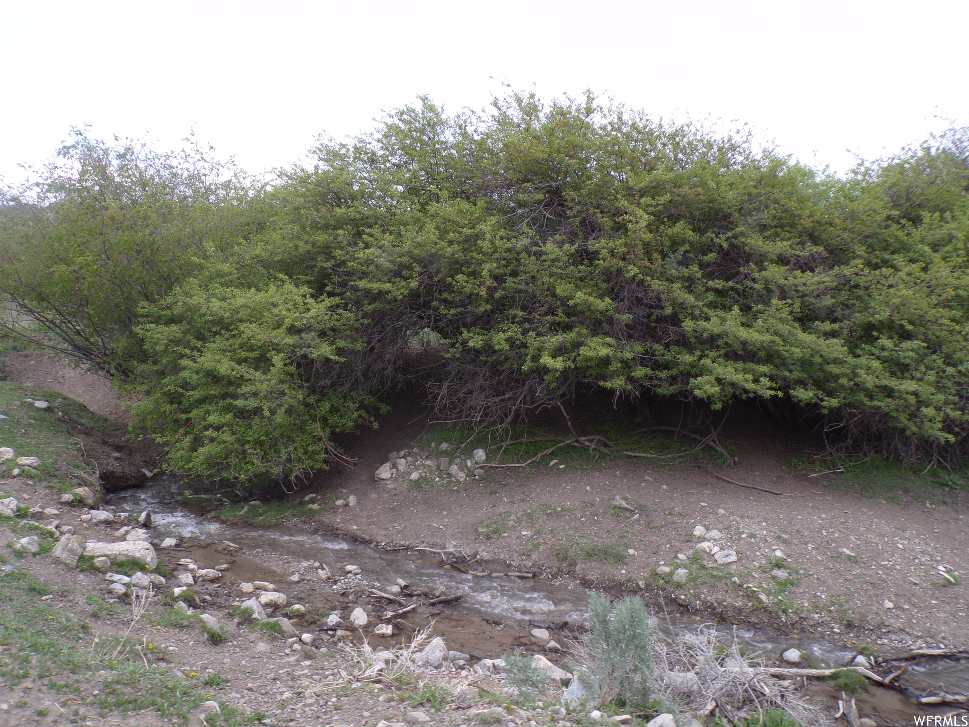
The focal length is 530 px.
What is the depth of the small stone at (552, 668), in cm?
503.9
